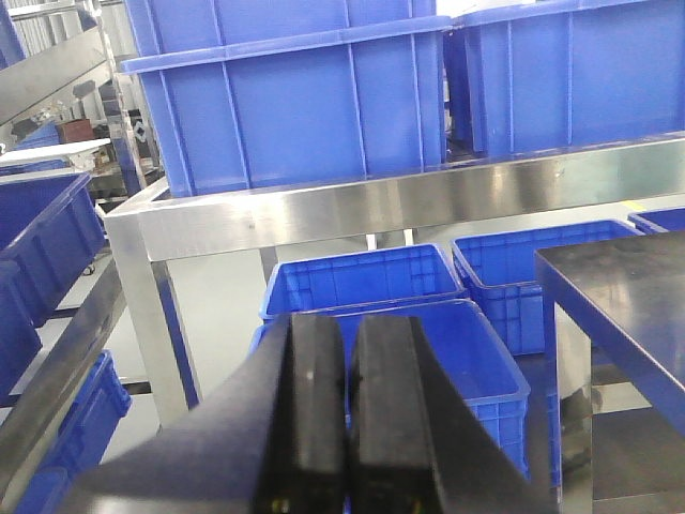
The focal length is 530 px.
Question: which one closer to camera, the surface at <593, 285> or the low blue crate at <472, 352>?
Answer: The surface at <593, 285> is the nearer one.

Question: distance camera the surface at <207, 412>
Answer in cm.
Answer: About 7.8 centimetres.

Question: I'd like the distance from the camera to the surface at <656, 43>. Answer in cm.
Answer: 57.9 centimetres or so.

